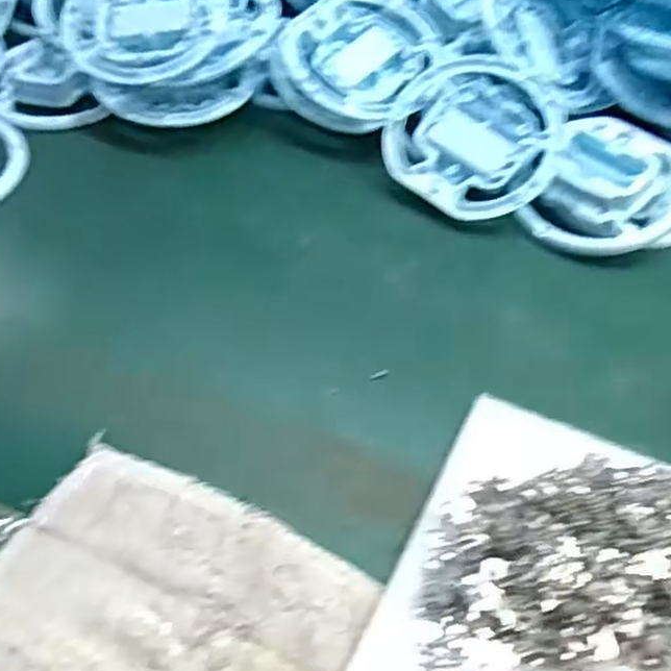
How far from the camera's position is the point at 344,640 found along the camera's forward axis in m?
0.28

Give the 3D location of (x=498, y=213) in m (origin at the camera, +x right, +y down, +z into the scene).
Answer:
(0.098, -0.074, 0.440)

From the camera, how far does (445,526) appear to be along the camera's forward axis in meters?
0.31

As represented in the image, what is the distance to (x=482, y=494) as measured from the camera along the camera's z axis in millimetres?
315

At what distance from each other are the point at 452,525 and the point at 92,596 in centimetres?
14.8

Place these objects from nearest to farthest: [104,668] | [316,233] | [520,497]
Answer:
[104,668], [520,497], [316,233]

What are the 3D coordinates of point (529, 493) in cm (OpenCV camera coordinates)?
(8.1, 6.5, 30.2)

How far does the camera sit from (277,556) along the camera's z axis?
30.0 cm

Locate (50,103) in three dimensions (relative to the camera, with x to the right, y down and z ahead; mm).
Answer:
(-191, -156, 492)

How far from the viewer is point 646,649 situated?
278mm

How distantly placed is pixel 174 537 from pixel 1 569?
0.226 feet

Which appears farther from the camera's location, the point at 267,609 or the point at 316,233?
the point at 316,233

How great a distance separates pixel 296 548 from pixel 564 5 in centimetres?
42.2

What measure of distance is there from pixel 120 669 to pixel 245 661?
46 millimetres

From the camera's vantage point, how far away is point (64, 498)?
31.3 centimetres

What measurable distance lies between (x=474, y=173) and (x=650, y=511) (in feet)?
0.74

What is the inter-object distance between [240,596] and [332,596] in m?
0.04

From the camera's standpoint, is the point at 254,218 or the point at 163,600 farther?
the point at 254,218

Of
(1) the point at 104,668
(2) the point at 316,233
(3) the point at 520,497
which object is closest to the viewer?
(1) the point at 104,668

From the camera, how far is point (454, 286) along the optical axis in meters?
0.42

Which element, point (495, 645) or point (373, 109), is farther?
point (373, 109)

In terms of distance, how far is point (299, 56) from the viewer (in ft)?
1.56

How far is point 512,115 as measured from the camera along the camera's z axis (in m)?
0.45
